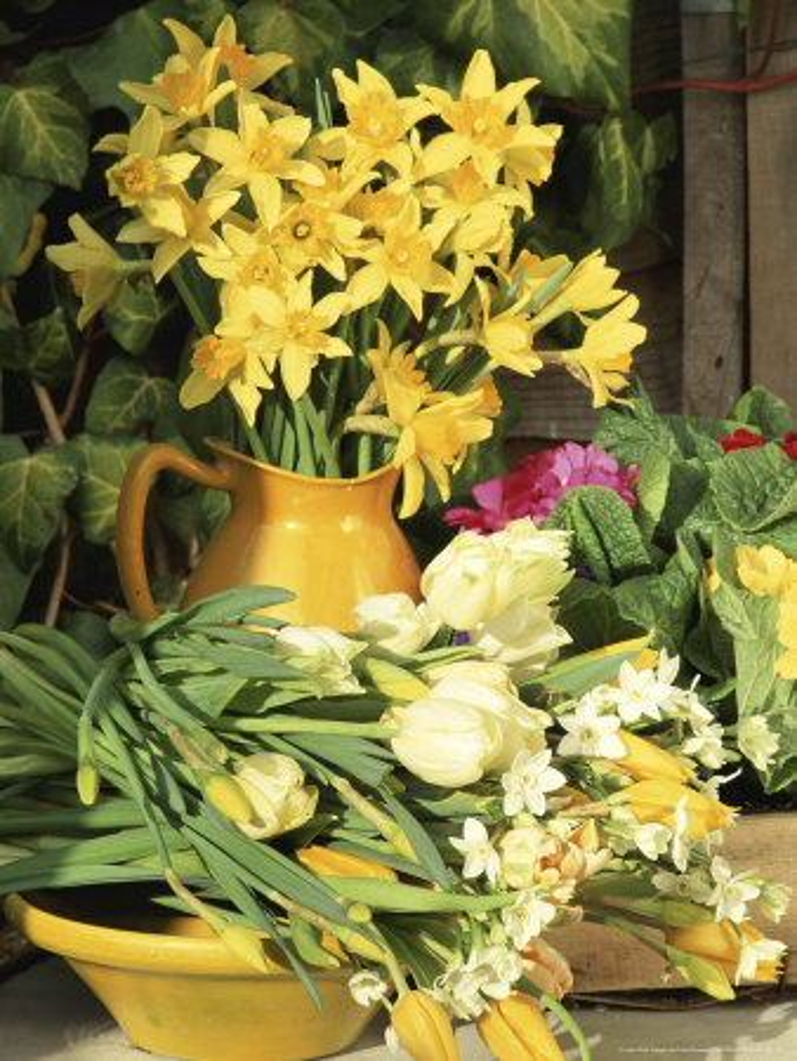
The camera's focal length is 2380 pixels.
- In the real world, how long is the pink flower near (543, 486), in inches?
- 5.1 in
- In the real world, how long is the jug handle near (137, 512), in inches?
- 3.8 in
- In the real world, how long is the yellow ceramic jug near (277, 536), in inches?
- 6.8 in
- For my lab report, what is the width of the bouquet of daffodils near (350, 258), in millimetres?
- 324 mm
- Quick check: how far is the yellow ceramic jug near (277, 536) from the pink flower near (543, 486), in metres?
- 0.241 m
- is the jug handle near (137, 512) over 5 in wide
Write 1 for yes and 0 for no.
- 0
